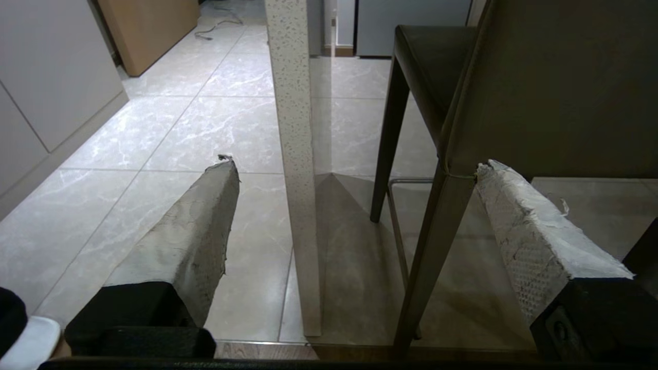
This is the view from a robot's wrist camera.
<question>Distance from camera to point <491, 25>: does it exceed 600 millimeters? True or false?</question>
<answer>False</answer>
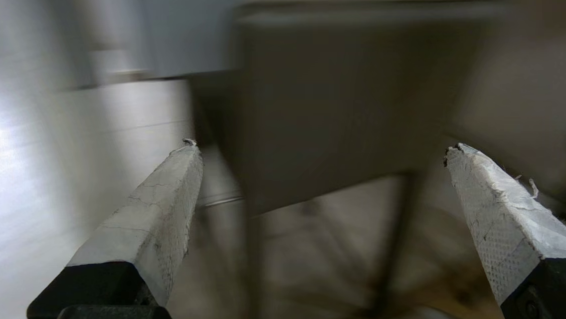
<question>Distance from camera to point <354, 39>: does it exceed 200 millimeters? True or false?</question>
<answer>True</answer>
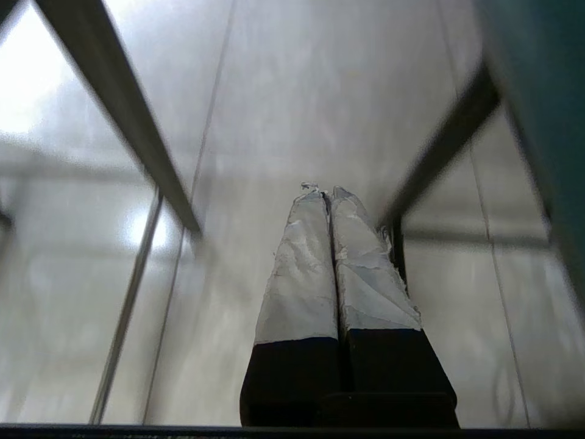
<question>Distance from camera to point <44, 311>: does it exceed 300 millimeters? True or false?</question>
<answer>True</answer>
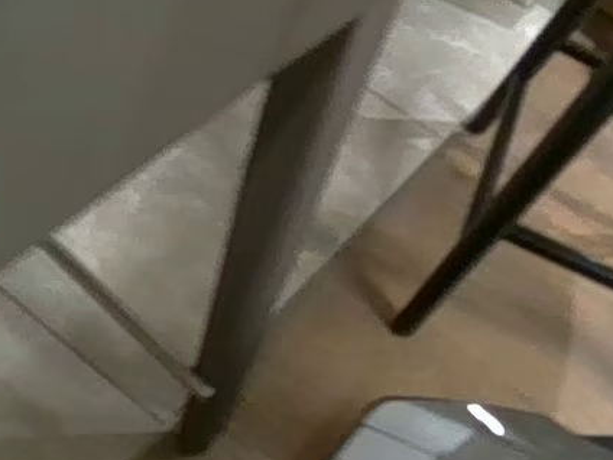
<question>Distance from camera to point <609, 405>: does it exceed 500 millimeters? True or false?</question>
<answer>True</answer>
